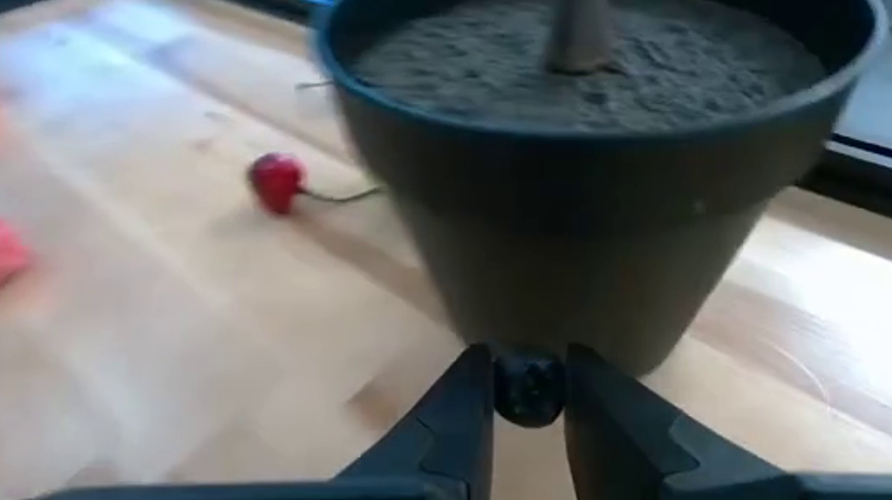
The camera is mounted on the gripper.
Query: Which side of the image would the strawberry at 274,173 move toward on its way to the plant pot at 581,229, the left or the right?
A: right
B: left
Result: A: right
Query: With respect to the camera, is the strawberry at 274,173 moved farther or closer when it's brought to the plant pot at 581,229?
A: closer
B: farther
Result: A: closer
Query: Is the strawberry at 274,173 too wide to fit in a gripper that opens to 0.009 m?
A: No
B: Yes
Result: B: Yes
